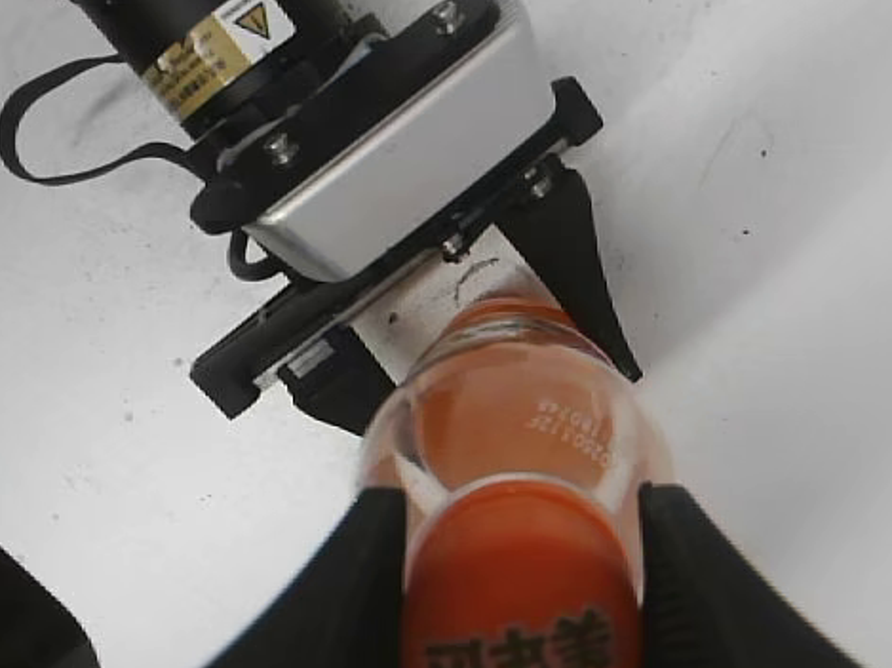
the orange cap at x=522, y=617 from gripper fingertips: 17 mm.
